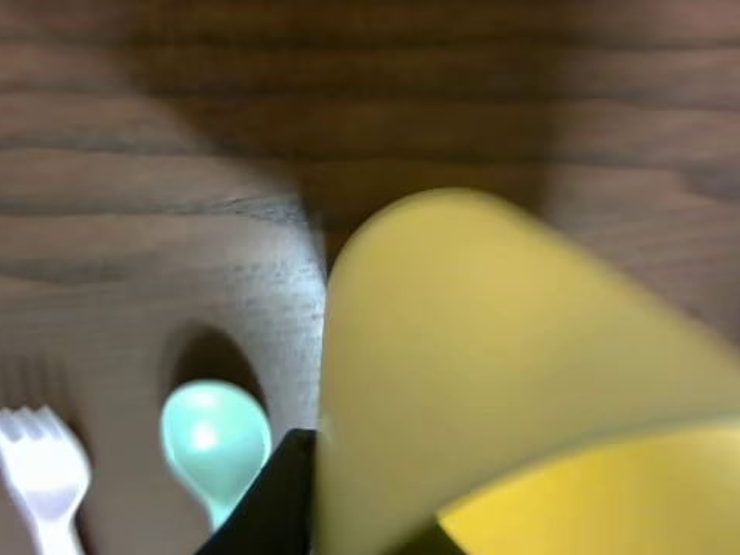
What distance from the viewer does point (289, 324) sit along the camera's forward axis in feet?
0.468

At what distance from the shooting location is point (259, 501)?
0.066 m

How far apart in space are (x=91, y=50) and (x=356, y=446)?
0.096m

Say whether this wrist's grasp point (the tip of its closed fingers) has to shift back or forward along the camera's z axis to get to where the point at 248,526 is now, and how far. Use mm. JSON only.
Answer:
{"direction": "back", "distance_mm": 34}

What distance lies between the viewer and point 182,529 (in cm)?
18.5

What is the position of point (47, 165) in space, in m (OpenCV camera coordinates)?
(-0.076, -0.026, 0.111)

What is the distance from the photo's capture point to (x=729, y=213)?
0.471 ft

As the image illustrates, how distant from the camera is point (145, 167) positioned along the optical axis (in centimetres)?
11.4

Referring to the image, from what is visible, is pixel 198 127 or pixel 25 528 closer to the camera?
pixel 198 127

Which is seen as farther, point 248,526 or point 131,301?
point 131,301

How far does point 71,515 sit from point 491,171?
0.599ft

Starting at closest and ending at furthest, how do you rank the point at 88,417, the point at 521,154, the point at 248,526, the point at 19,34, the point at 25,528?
the point at 248,526 < the point at 19,34 < the point at 521,154 < the point at 88,417 < the point at 25,528

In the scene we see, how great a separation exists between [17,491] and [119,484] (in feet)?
0.109

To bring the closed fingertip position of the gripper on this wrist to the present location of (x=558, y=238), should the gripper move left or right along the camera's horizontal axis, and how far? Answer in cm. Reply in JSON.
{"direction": "right", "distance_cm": 6.0}

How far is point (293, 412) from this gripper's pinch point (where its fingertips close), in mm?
68

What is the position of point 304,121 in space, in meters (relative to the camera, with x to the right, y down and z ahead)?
(-0.015, -0.036, 0.114)

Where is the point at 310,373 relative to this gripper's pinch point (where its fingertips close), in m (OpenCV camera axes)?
(-0.009, -0.004, 0.058)

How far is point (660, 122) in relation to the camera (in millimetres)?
127

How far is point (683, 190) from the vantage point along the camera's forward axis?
13.8 centimetres

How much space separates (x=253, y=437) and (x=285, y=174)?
0.269 feet

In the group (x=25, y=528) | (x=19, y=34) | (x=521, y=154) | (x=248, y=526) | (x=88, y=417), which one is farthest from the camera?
(x=25, y=528)

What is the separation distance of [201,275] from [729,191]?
0.142 metres

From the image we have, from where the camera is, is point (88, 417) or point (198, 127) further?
point (88, 417)

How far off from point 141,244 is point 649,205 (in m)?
0.134

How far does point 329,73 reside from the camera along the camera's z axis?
11.0 centimetres

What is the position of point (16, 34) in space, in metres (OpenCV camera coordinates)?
(-0.073, -0.050, 0.097)

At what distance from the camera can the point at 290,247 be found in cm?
13.0
